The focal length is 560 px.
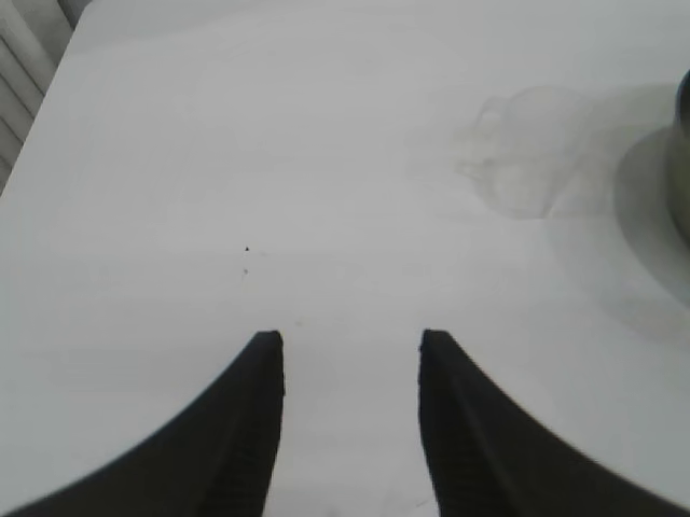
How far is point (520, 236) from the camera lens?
0.41 m

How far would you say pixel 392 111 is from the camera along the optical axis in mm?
494

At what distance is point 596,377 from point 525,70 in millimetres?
303

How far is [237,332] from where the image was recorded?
37.1 centimetres

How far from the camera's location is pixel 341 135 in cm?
47.7

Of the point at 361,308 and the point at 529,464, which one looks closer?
the point at 529,464

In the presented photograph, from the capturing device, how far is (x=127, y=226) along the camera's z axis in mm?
420

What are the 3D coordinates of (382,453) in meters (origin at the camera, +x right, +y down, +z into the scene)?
(0.018, 0.123, 0.326)

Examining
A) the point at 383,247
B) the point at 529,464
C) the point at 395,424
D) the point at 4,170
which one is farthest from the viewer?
the point at 4,170

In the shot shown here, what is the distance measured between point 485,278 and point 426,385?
0.966 feet

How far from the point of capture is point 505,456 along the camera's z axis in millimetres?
74

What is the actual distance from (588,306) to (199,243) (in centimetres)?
27.7

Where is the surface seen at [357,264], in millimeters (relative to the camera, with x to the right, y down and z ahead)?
(4, 15, 402)

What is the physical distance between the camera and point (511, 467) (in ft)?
0.23

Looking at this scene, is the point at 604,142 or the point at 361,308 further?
the point at 604,142

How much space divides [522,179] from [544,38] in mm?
192

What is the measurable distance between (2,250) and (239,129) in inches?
7.92

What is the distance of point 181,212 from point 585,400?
310 millimetres

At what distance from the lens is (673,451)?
32.2 centimetres

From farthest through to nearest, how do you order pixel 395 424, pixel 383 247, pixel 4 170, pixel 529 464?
pixel 4 170
pixel 383 247
pixel 395 424
pixel 529 464

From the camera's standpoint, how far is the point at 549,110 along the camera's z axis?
0.49 m

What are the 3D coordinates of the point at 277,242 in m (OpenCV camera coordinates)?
(-0.055, -0.001, 0.412)
